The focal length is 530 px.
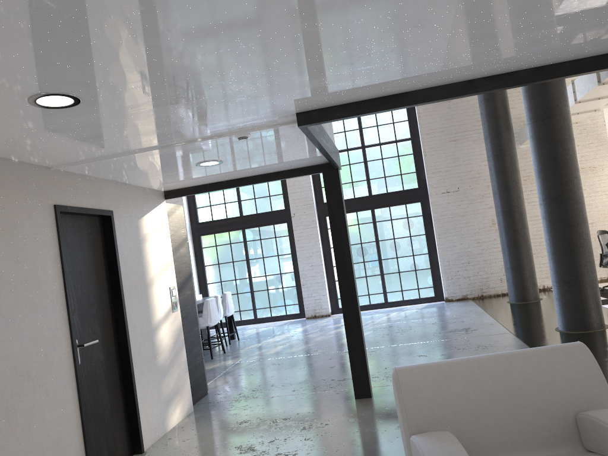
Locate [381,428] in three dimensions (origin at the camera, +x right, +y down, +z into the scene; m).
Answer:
(0.60, 1.50, 4.10)

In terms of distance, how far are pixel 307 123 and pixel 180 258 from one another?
3.13 m

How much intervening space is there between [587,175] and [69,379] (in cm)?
1041

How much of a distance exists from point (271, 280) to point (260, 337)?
243cm

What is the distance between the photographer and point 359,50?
232 centimetres

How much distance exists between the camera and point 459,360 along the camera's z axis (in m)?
2.70

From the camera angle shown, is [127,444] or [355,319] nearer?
[127,444]

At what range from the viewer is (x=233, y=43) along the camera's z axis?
2058 millimetres

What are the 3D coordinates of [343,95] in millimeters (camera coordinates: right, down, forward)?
(224, -794, 2982)

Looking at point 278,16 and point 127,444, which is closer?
point 278,16

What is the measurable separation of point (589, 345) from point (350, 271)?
2.89 metres

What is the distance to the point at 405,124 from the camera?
11606 mm

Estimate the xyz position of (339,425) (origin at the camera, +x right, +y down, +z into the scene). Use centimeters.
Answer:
(29, 155, 431)

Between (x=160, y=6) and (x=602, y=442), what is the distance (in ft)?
7.93

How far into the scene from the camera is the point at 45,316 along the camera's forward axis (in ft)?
11.2

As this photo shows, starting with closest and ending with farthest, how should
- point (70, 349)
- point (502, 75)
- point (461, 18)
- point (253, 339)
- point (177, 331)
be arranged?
point (461, 18) < point (502, 75) < point (70, 349) < point (177, 331) < point (253, 339)

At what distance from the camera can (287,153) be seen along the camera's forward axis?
4.42 meters

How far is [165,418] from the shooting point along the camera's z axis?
4.81 meters

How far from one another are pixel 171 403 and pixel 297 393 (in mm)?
1297

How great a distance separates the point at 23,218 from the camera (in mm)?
3357

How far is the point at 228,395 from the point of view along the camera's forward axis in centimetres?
582

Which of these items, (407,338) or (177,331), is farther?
(407,338)

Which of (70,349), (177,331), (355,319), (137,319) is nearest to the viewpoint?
(70,349)
